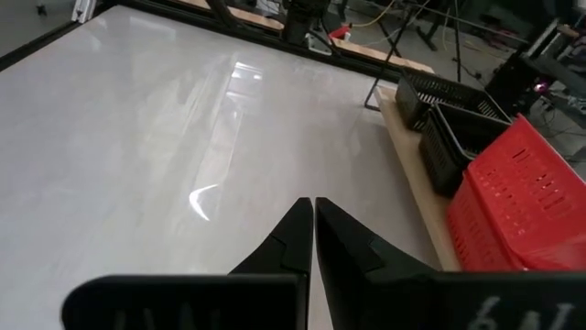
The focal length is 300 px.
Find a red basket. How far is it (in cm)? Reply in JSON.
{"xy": [527, 192], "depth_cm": 22.5}
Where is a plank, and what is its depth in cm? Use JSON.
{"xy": [432, 203], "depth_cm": 33.3}
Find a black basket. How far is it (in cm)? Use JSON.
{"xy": [430, 92], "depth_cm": 48.7}
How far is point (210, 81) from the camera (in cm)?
47.0
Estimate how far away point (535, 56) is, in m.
2.93
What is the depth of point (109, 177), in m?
0.29
